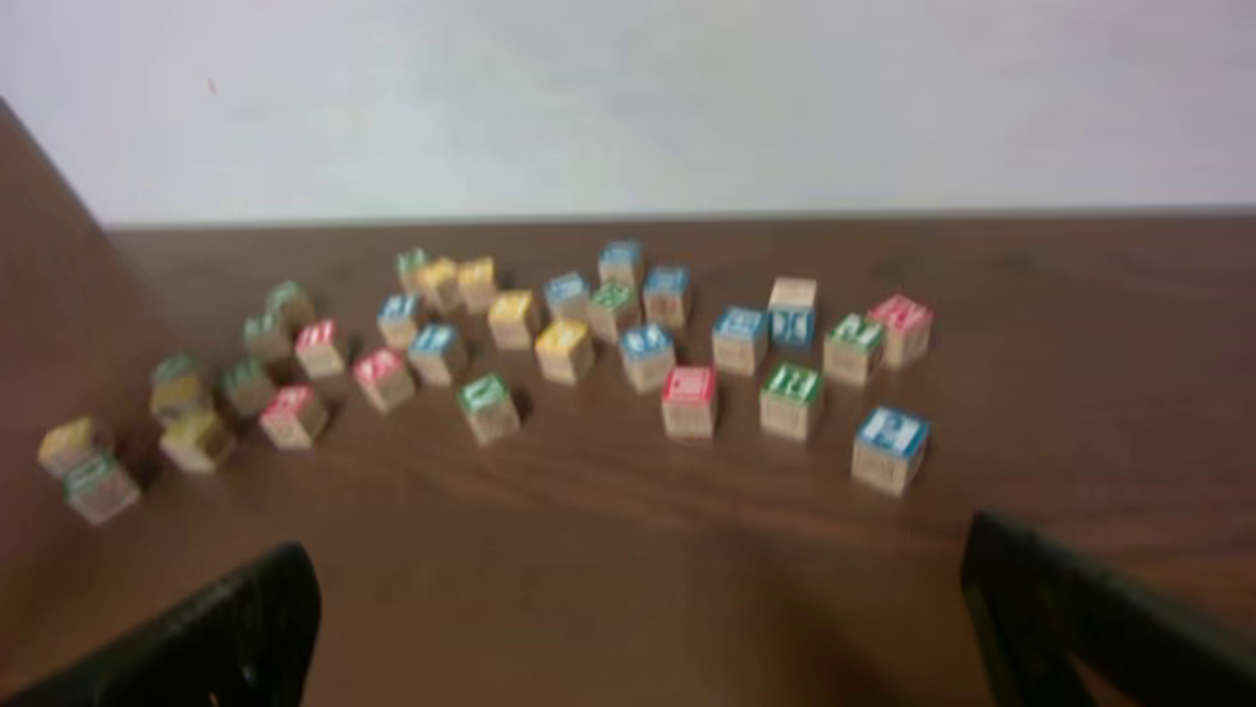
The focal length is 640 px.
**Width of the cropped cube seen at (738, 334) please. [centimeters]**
3.5 cm

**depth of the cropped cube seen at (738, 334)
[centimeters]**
42.4 cm

